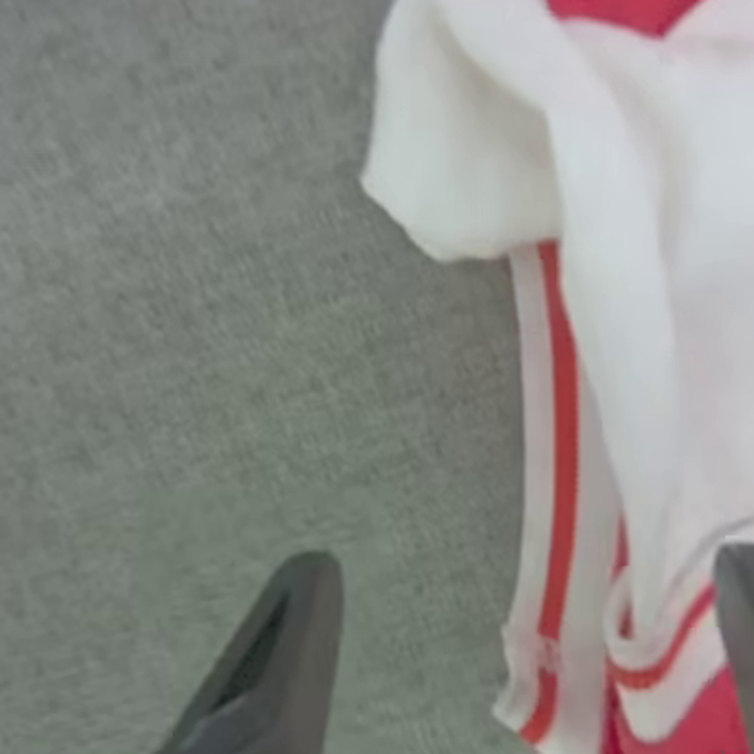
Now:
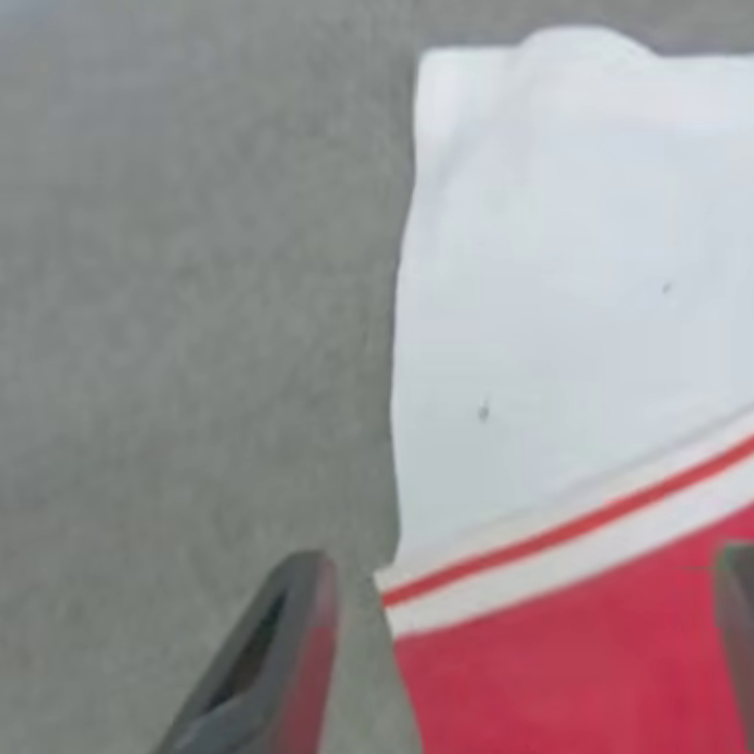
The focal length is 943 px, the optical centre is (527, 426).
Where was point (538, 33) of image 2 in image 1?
out of view
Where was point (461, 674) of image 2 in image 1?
out of view
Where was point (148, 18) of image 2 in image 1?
out of view
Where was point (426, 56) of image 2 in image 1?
out of view
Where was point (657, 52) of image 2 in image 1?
out of view
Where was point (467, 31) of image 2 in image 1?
out of view
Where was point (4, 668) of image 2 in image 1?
out of view
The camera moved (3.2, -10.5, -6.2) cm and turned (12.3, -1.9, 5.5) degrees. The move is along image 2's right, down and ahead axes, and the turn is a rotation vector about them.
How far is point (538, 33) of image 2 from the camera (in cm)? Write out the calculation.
Match in image 1: out of view, so can't triangulate
Depth by eye ≈ 25.1 cm
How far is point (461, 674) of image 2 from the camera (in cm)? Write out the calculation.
Match in image 1: out of view, so can't triangulate
Depth by eye ≈ 21.4 cm
